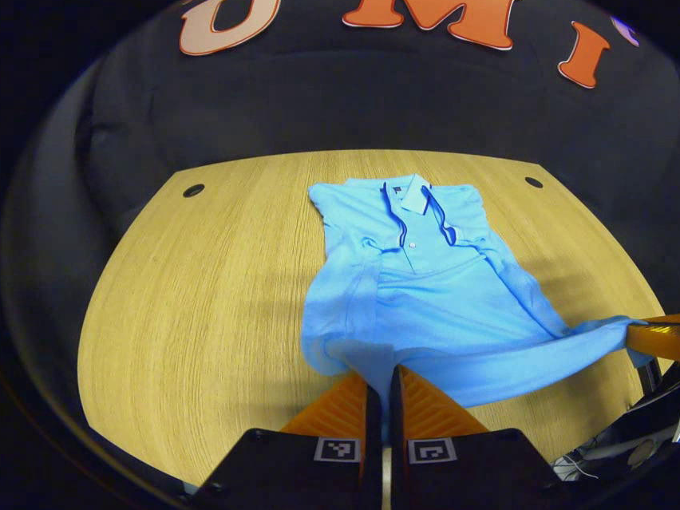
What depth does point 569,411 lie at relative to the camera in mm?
144

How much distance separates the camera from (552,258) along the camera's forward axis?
316 millimetres

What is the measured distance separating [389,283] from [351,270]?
0.049m

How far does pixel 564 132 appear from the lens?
453 mm

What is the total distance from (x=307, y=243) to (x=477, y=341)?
10.74 inches

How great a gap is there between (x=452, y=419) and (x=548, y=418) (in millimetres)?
227

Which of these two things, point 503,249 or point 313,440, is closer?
point 313,440

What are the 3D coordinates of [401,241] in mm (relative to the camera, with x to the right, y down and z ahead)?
(83, -21, 336)

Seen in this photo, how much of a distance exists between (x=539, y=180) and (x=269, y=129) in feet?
2.428

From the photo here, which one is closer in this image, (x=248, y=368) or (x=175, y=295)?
(x=248, y=368)

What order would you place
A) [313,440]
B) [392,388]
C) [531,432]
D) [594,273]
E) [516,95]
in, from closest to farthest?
[313,440]
[392,388]
[531,432]
[594,273]
[516,95]

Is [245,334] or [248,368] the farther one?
[245,334]

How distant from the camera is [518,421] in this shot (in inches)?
6.20

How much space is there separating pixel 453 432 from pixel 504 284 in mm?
287

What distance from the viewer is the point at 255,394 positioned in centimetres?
21.8

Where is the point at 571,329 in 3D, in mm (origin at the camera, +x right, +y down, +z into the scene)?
(294, 110, 214)

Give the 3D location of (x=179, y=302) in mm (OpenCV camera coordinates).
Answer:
(-232, 72, 305)

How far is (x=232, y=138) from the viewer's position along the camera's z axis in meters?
0.565

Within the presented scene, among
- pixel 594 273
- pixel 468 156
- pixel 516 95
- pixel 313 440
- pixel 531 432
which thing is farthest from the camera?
pixel 468 156

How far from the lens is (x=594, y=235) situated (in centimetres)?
35.2

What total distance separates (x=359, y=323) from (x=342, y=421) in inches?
7.20

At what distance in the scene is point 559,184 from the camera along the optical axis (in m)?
0.518

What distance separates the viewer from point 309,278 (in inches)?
12.90
